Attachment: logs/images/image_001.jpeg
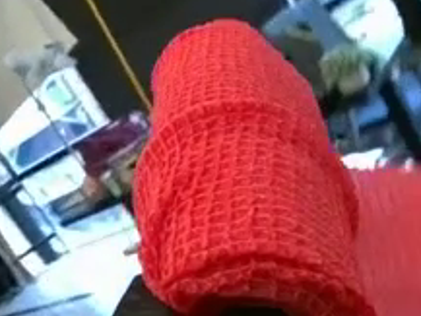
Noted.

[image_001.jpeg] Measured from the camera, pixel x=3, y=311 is 495cm away.
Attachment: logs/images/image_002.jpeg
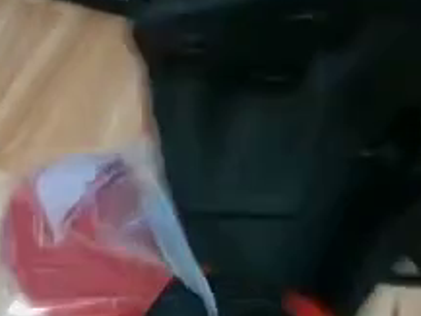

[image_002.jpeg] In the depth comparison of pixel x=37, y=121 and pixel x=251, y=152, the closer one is pixel x=251, y=152.
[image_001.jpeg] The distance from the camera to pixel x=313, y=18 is 269cm.
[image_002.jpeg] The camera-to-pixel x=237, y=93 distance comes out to 15cm.
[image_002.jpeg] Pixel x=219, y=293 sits 9cm from the camera.
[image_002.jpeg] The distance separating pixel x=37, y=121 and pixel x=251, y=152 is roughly 38cm.
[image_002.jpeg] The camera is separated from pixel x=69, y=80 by 54cm.
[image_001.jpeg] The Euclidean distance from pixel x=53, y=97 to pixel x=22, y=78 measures 26cm.
